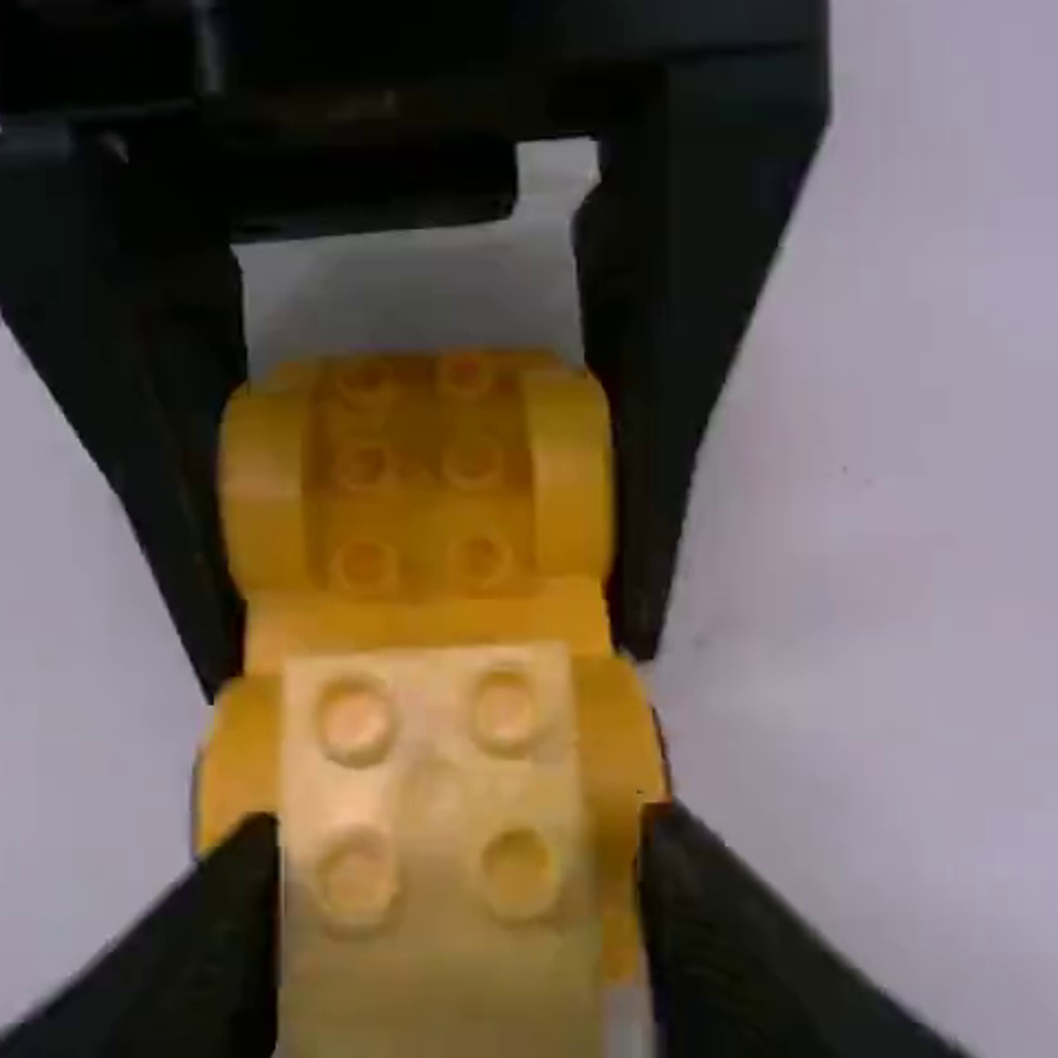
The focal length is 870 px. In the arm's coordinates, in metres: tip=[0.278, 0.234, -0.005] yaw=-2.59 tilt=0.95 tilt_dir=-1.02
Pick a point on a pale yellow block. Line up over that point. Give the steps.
Pale yellow block: pixel (428, 858)
Spot straight below the gripper: (469, 856)
Gap right in the image ≈ -0.003 m
Gap up in the image ≈ -0.002 m
Image right, in the arm's axes = (cos(yaw), sin(yaw)) = (cos(-2.59), sin(-2.59)) = (-0.852, -0.524)
Image up, in the arm's axes = (-sin(yaw), cos(yaw)) = (0.524, -0.852)
Move = gap right * image right + gap up * image up = -0.003 * (-0.852, -0.524) + (-0.002) * (0.524, -0.852) = (0.002, 0.003) m
New position = tip + move = (0.278, 0.234) + (0.002, 0.003) = (0.280, 0.237) m
Distance to move = sqrt(0.002^2 + 0.003^2) = 0.004 m
Lined up already (within 0.02 m)? 0.004 < 0.02, so yes
